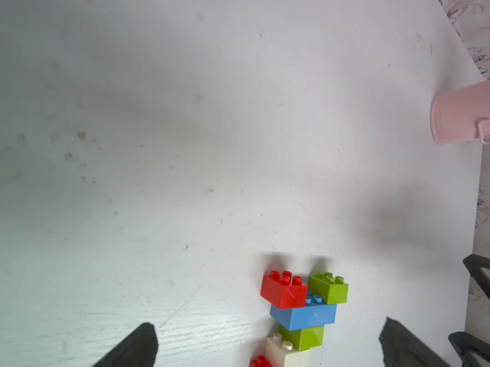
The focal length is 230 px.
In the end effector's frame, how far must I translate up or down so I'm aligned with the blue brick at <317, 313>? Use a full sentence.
In the gripper frame, the vertical correction needed to align with the blue brick at <317, 313> is 4.1 inches down.
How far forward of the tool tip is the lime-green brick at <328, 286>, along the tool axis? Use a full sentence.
The along-axis distance from the fingertips to the lime-green brick at <328, 286> works out to 4.4 inches.
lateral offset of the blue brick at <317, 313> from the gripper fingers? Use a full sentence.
Measured left/right from the fingertips, the blue brick at <317, 313> sits 1.8 inches to the right.
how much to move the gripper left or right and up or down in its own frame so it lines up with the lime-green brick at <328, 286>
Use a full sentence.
The in-plane displacement from the gripper axis to the lime-green brick at <328, 286> amounts to 2.3 inches to the right and 3.5 inches down.
